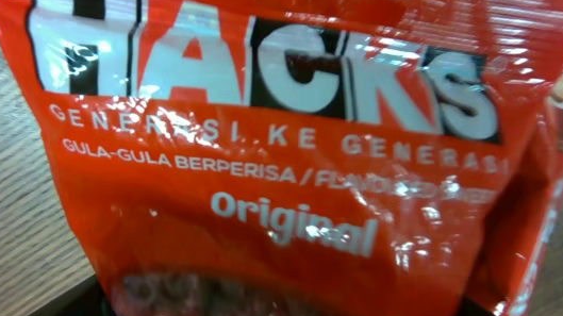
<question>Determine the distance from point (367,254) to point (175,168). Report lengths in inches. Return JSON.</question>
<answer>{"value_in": 1.5}</answer>
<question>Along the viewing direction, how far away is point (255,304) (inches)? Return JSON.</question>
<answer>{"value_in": 2.6}</answer>
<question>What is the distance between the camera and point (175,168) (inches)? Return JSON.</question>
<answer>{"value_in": 2.4}</answer>
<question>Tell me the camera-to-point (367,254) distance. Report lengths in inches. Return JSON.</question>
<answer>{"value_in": 2.5}</answer>
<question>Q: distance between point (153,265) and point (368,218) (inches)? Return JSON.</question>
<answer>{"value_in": 1.7}</answer>
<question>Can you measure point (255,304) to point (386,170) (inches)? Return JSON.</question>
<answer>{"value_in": 1.4}</answer>
